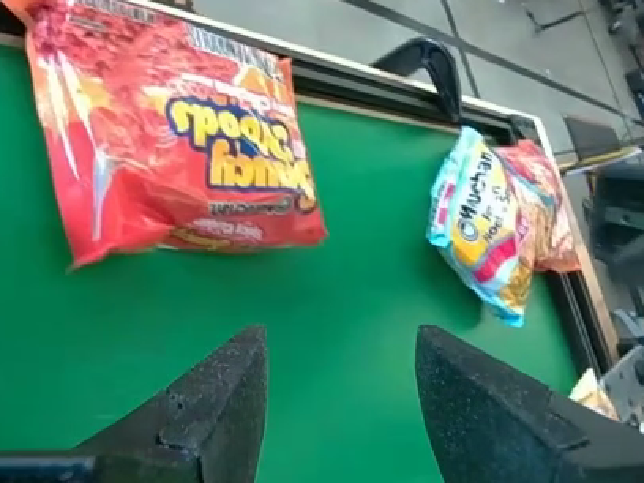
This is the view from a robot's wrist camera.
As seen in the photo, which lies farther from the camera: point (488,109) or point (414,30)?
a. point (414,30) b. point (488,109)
a

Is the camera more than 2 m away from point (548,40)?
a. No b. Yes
b

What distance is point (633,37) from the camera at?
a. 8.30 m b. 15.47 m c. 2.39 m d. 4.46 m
d

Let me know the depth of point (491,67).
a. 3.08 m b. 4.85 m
a

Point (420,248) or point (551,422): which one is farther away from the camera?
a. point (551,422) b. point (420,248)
b

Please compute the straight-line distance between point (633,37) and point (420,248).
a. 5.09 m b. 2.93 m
a

